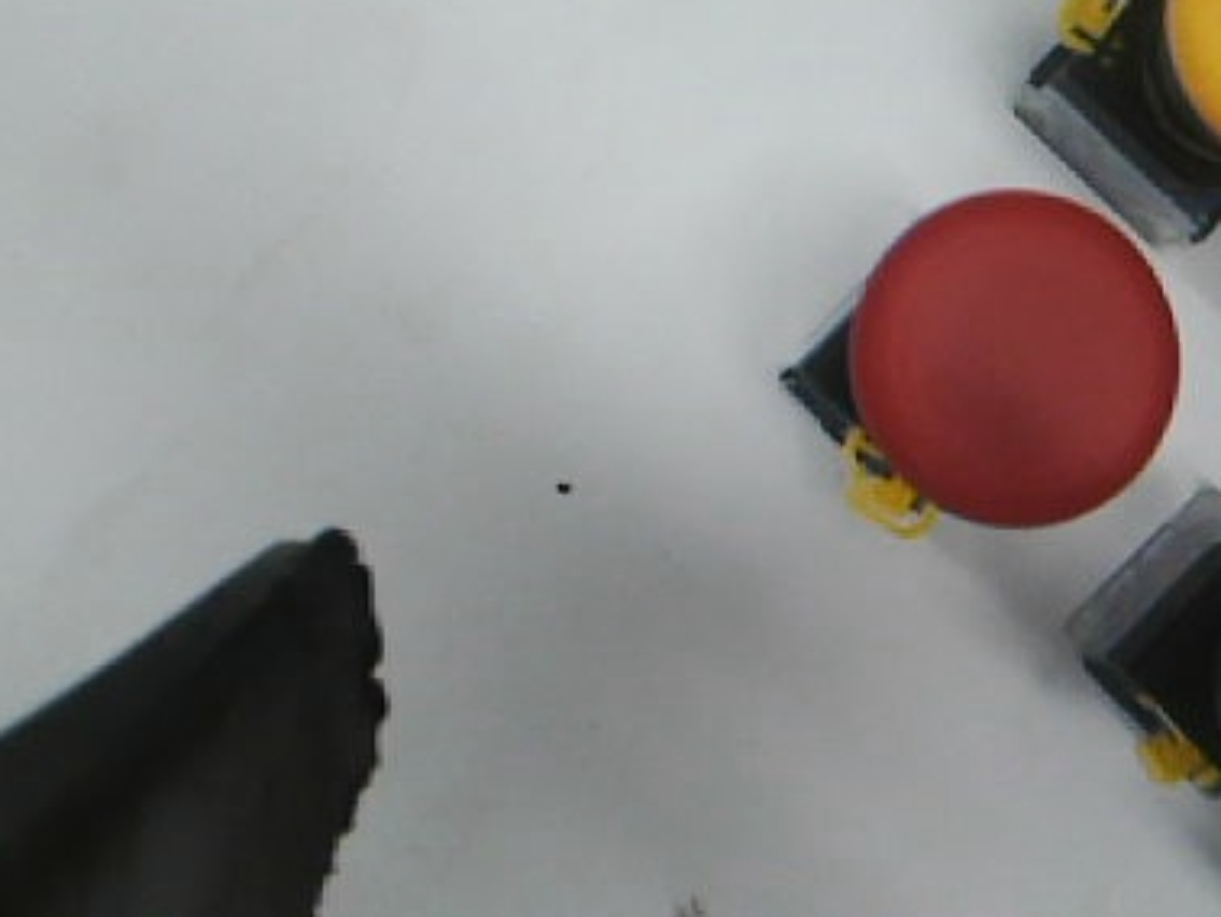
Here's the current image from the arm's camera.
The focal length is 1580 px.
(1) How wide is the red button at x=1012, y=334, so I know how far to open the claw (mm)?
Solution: 38 mm
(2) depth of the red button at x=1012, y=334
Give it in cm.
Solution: 18 cm
